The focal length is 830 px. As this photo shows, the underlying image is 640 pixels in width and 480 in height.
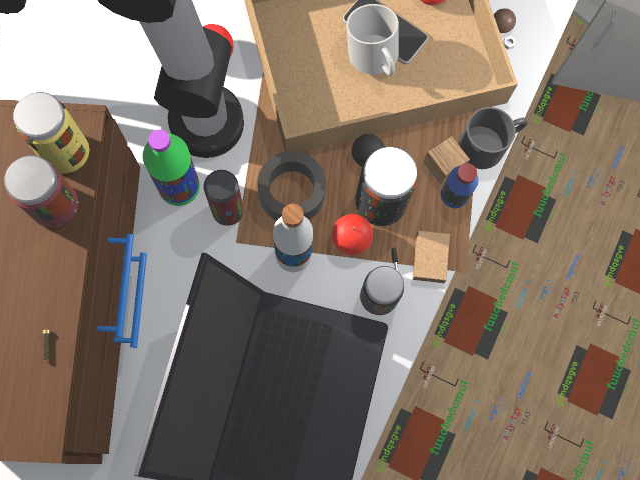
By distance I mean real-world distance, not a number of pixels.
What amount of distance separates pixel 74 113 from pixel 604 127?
62.77 inches

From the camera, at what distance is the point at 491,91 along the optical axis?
4.541 ft

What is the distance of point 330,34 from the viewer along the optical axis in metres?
1.479

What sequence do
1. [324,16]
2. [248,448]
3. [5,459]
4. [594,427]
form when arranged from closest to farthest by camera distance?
[5,459] → [248,448] → [324,16] → [594,427]

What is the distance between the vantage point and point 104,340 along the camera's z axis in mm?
1210

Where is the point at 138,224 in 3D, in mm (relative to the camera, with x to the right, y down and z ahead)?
(-301, -26, 1383)

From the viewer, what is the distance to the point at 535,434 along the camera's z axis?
207.5 cm

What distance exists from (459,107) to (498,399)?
95.0cm

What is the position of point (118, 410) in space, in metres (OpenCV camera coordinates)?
(-0.315, 0.267, 1.304)

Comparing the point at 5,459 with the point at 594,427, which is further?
the point at 594,427

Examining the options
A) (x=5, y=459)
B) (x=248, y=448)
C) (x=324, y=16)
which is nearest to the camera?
(x=5, y=459)

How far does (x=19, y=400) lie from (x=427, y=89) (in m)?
0.835

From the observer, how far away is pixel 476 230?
7.251 ft

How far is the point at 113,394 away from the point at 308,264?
369mm

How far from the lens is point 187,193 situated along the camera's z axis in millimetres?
1351

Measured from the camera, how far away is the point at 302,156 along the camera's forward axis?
137.0 cm

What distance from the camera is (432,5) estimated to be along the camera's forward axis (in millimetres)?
1500

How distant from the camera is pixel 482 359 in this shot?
2.121m

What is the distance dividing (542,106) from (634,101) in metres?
0.262

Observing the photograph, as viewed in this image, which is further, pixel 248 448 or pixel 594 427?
pixel 594 427

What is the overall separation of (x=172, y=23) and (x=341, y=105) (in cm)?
45.6

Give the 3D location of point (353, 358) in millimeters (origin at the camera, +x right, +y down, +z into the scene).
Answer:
(53, 188, 1322)
